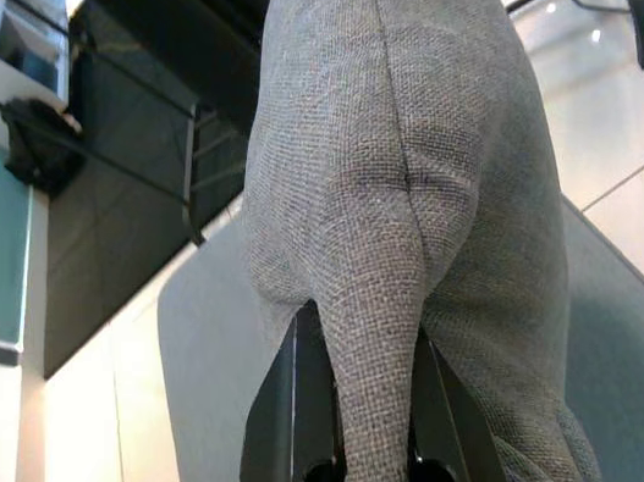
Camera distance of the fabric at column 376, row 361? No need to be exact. About 3 inches
